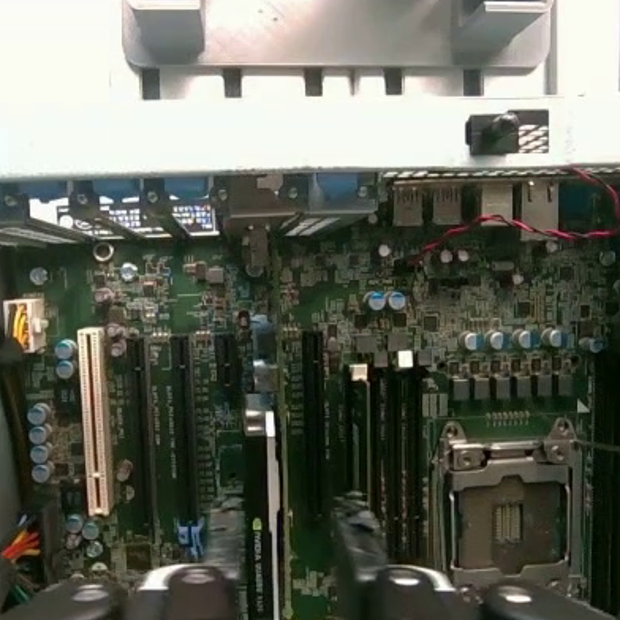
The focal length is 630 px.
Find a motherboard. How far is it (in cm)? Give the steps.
Location: (209, 334)
Opposite edges: (33, 468), (594, 420)
Span in the image = √((594 - 33)² + (468 - 420)²) = 563 px
Physical span ≈ 27.1 cm
Distance from the camera = focal length · physical span / span in the image = 630 · 27.1 / 563 = 30.3 cm
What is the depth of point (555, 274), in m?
0.298
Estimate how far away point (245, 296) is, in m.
0.293
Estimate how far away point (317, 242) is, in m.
0.292
